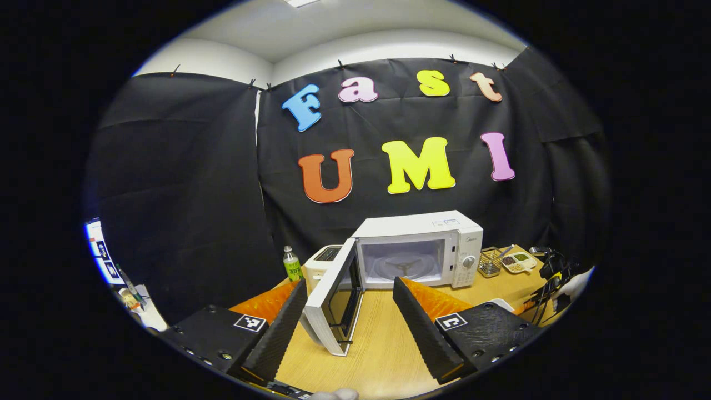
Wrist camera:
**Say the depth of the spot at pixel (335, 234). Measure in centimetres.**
Somewhere near 88.2 centimetres.

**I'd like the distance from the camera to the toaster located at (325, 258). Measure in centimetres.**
Estimated at 55.6 centimetres.

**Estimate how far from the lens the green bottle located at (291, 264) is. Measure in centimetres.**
I'd say 56.7 centimetres.

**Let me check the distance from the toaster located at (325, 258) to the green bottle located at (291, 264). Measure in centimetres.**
Roughly 12.9 centimetres.

